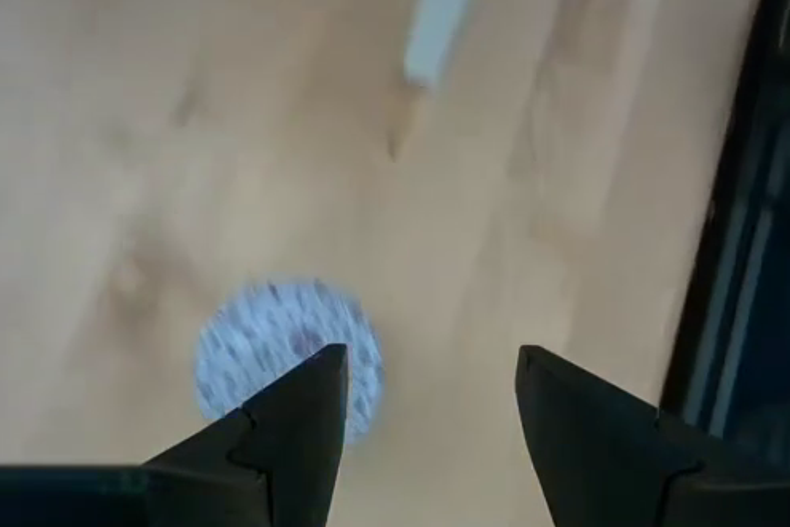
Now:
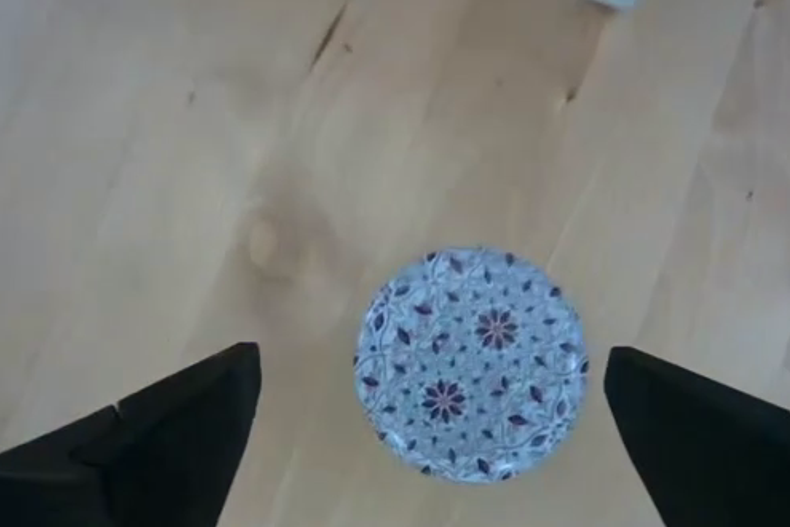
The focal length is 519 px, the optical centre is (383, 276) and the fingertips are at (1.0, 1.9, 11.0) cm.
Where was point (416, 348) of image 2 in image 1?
[243, 363]
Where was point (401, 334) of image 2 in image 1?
[230, 352]
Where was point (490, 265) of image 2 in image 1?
[304, 296]
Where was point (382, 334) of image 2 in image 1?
[215, 351]
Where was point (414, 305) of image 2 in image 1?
[241, 329]
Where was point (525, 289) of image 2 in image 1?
[332, 315]
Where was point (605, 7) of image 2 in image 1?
[420, 87]
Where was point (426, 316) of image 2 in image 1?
[251, 338]
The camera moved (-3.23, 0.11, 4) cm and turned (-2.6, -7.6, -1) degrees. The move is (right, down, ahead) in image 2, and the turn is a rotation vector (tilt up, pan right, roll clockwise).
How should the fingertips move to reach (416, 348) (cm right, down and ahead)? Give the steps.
Match in image 1: (243, 363)
Lens distortion: small
Corrected for the turn = (243, 363) rotated by (2.6, 7.6, 1) degrees = (314, 335)
Disparity in x = 314 - 416 = -102 px
Pixels from centre = 314 - 383 = -69 px
Depth = (focal length × move right - pixels from centre × move ahead) / disparity = (519 × (-3.23) - (-69) × 4) / (-102) = (-1676.37 - (-276)) / (-102) = -1400.37 / (-102) = 13.7 cm
Right of the camera = (x - centre x) × depth / focal length = (416 - 383) × 13.7 / 519 = 0.9 cm
Down from the camera = (y - centre y) × depth / focal length = (348 - 276) × 13.7 / 519 = 1.9 cm
From the fingertips = (right, down, depth) - fingertips = (0.9, 1.9, 13.7) - (1.0, 1.9, 11.0) = (-0.1, 0.0, 2.7) cm
If I closed now, would that point be between the fingertips? no
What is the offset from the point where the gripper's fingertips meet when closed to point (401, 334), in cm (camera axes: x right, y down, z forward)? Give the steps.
Match in image 1: (230, 352)
Lens distortion: small
Corrected for the turn = (230, 352) rotated by (2.6, 7.6, 1) degrees = (302, 324)
Disparity in x = 302 - 401 = -99 px
Pixels from centre = 302 - 383 = -81 px
Depth = (focal length × move right - pixels from centre × move ahead) / disparity = (519 × (-3.23) - (-81) × 4) / (-99) = (-1676.37 - (-324)) / (-99) = -1352.37 / (-99) = 13.7 cm
Right of the camera = (x - centre x) × depth / focal length = (401 - 383) × 13.7 / 519 = 0.5 cm
Down from the camera = (y - centre y) × depth / focal length = (334 - 276) × 13.7 / 519 = 1.5 cm
From the fingertips = (right, down, depth) - fingertips = (0.5, 1.5, 13.7) - (1.0, 1.9, 11.0) = (-0.5, -0.4, 2.7) cm
If I closed now, would that point be between the fingertips? no
